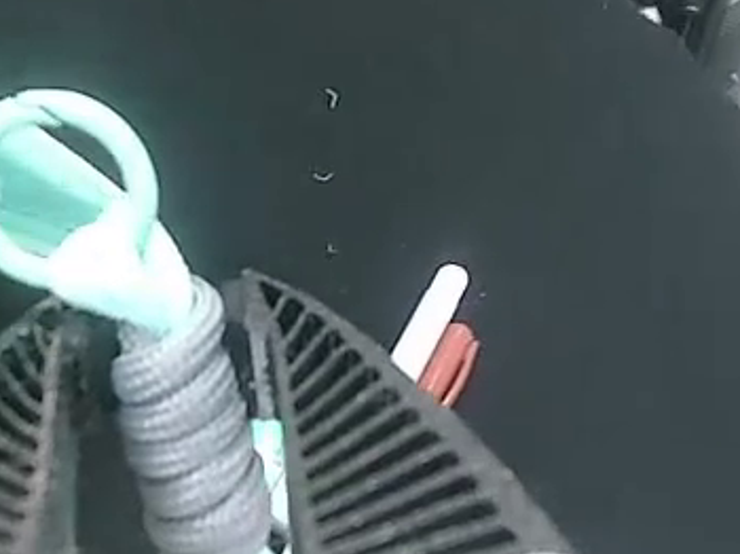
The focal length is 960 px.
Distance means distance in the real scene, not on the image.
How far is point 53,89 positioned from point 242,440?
0.231 m

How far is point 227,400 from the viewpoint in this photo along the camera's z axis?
128 mm

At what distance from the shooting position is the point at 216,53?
35.7 cm

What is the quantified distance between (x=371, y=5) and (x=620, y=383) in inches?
7.27

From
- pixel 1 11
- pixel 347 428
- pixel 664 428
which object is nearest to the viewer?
pixel 347 428

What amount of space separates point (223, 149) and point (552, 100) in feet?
0.532

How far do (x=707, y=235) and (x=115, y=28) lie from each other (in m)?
0.279

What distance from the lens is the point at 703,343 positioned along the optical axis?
0.436 m

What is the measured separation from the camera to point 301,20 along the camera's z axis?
0.380 meters

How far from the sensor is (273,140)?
360 mm

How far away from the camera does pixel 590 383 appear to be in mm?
402

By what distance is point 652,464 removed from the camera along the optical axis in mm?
406

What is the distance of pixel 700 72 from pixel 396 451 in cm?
43.3

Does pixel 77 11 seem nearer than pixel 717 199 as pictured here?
Yes

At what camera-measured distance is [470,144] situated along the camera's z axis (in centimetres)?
40.5

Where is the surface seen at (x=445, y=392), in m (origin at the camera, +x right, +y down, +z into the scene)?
(0.027, 0.042, 0.368)

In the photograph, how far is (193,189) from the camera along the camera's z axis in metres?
0.339

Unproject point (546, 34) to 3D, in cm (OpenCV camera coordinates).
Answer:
(8.0, -11.1, 44.3)

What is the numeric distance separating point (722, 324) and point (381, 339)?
0.552ft

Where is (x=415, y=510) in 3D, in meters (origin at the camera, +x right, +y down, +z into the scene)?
(0.004, 0.022, 0.096)

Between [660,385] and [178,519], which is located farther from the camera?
[660,385]

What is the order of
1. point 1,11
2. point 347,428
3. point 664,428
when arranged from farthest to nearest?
point 664,428 → point 1,11 → point 347,428

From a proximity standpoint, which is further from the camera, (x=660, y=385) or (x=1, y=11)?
(x=660, y=385)
